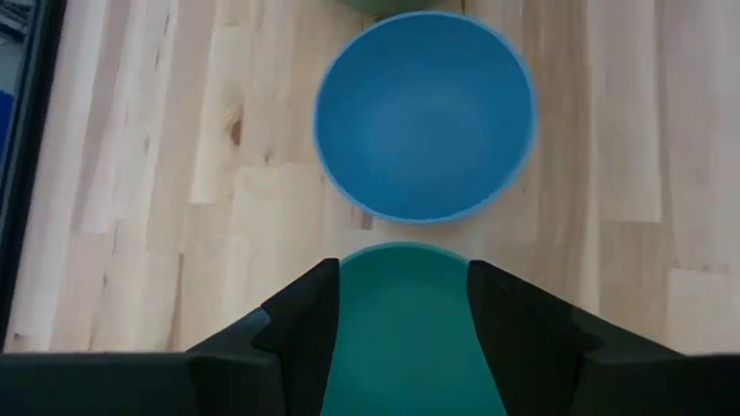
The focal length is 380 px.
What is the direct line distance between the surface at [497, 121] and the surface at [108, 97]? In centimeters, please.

Roughly 38.6cm in a straight line.

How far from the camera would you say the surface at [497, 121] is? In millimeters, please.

About 281mm.

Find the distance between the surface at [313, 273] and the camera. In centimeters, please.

The depth is 9.5cm.

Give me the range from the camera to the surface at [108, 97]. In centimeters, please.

The surface at [108, 97] sits about 38.4cm away.

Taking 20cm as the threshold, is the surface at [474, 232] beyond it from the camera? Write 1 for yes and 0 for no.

1

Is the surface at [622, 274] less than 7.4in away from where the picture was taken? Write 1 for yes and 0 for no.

0

